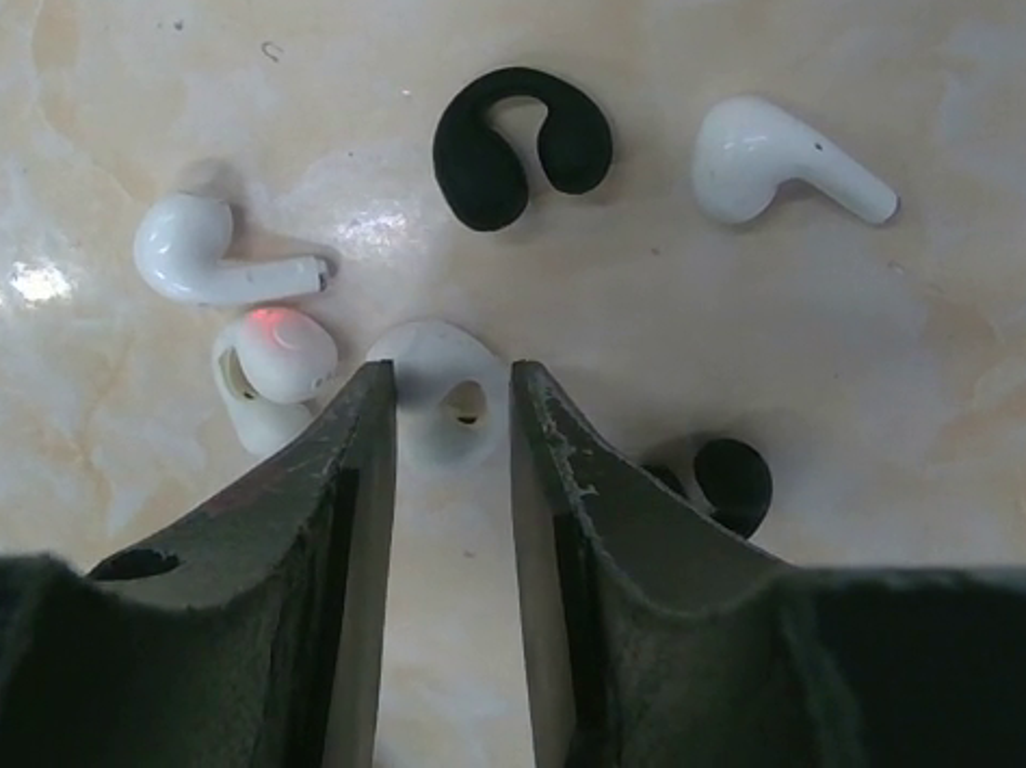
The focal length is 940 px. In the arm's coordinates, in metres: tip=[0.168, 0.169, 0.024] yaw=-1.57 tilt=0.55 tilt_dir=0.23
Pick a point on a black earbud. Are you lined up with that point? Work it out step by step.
Black earbud: pixel (481, 178)
Spot straight below the gripper: (465, 350)
Offset right in the image ≈ 0.003 m
Offset up in the image ≈ 0.033 m
Image right, in the arm's axes = (cos(yaw), sin(yaw)) = (cos(-1.57), sin(-1.57)) = (0.001, -1.000)
Image up, in the arm's axes = (-sin(yaw), cos(yaw)) = (1.000, 0.001)
Move = offset right × image right + offset up × image up = 0.003 × (0.001, -1.000) + 0.033 × (1.000, 0.001) = (0.033, -0.003) m
Target = tip + move = (0.168, 0.169) + (0.033, -0.003) = (0.201, 0.166) m
Distance to move = √(0.033² + (-0.003)²) = 0.033 m
Lined up (within 0.02 m)? 0.033 ≥ 0.02, so no
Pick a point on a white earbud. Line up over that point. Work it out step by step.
White earbud: pixel (182, 239)
Spot straight below the gripper: (465, 350)
Offset right in the image ≈ -0.046 m
Offset up in the image ≈ 0.020 m
Image right, in the arm's axes = (cos(yaw), sin(yaw)) = (cos(-1.57), sin(-1.57)) = (0.001, -1.000)
Image up, in the arm's axes = (-sin(yaw), cos(yaw)) = (1.000, 0.001)
Move = offset right × image right + offset up × image up = -0.046 × (0.001, -1.000) + 0.020 × (1.000, 0.001) = (0.020, 0.046) m
Target = tip + move = (0.168, 0.169) + (0.020, 0.046) = (0.188, 0.215) m
Distance to move = √(0.020² + 0.046²) = 0.050 m
Already lined up (within 0.02 m)? 0.050 ≥ 0.02, so no
